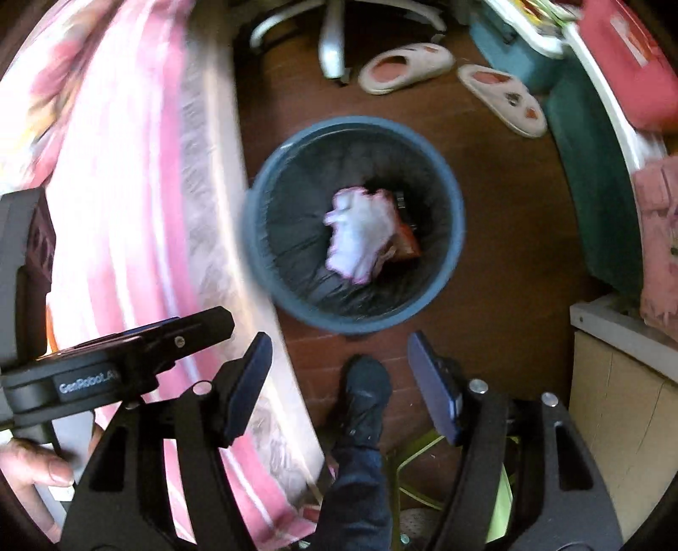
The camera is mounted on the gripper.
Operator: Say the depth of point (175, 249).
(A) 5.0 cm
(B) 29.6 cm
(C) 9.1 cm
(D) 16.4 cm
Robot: B
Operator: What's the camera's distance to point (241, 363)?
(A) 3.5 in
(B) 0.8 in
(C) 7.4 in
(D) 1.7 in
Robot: A
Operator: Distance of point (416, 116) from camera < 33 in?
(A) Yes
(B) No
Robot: A
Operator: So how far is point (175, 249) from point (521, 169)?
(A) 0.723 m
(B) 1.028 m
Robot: A
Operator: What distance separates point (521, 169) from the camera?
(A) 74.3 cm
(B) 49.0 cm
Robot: B
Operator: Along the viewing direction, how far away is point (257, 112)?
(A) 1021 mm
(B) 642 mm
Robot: B
